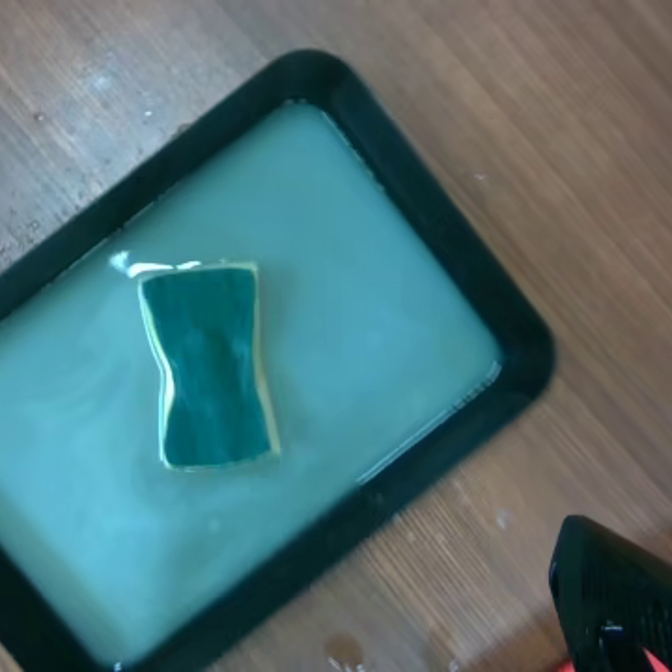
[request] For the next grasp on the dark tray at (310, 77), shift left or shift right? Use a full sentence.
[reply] Compared with the jaws, the dark tray at (310, 77) is off to the right.
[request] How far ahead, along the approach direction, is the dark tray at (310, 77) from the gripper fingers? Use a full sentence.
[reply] Moving straight along its axis, the tool tip reaches the level of the dark tray at (310, 77) after 25.2cm.
